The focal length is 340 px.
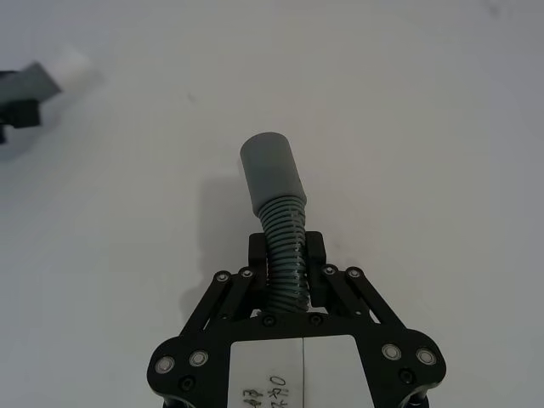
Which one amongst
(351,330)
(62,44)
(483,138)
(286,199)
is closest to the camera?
(351,330)

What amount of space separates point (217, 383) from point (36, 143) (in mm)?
235

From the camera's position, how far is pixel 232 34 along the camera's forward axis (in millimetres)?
285

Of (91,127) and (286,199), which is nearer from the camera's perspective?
(286,199)

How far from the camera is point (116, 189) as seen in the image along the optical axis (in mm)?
223

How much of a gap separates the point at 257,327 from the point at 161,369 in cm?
3.3

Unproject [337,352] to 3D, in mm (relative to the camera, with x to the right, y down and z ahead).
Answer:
(20, 47, 105)

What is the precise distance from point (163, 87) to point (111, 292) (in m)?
0.158

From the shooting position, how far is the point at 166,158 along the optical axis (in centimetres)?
23.2

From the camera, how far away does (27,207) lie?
0.219 metres

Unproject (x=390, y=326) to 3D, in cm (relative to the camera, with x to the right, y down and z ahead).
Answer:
(4.0, 4.2, 11.4)

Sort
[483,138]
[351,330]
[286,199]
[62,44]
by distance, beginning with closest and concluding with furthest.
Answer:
1. [351,330]
2. [286,199]
3. [483,138]
4. [62,44]

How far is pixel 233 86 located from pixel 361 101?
0.098 metres

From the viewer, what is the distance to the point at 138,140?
0.240 metres

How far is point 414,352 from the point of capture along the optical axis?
0.347 feet

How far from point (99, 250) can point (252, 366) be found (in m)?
0.145

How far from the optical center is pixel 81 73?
272 mm

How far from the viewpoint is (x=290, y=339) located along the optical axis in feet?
0.360

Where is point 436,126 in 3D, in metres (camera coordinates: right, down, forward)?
(0.113, -0.054, 0.231)

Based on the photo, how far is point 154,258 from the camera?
201 mm

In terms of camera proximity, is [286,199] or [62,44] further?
[62,44]

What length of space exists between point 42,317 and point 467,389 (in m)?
0.229
